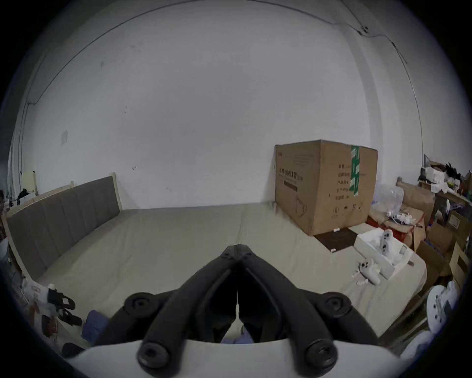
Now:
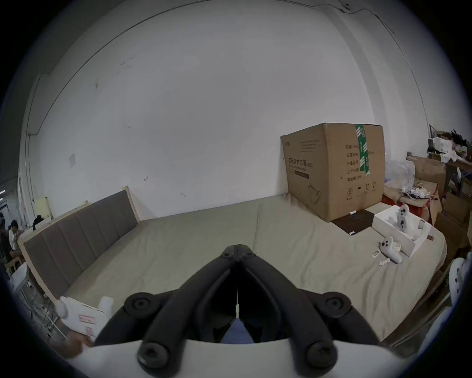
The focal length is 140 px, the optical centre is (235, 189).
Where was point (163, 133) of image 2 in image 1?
[159, 123]
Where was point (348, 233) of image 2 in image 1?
[329, 250]
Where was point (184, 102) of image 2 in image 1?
[185, 95]
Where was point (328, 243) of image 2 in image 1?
[308, 257]
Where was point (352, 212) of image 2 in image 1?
[335, 230]
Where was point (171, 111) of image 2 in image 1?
[170, 103]
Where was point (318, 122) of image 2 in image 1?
[315, 138]
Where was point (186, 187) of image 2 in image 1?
[173, 182]
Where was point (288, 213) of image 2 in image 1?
[272, 223]
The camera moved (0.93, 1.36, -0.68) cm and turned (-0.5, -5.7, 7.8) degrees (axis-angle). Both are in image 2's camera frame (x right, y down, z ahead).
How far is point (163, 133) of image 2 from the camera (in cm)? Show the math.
Same point in image 1: (159, 123)
Lens distortion: too large to triangulate
Depth by eye ≈ 105.5 cm
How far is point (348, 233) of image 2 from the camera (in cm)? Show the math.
Same point in image 1: (329, 250)
Lens distortion: too large to triangulate
Depth by eye ≈ 48.0 cm
